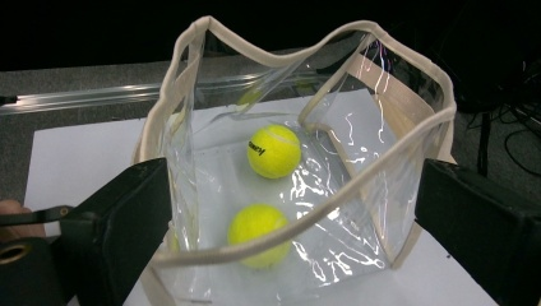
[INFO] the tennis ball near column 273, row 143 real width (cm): 6.4
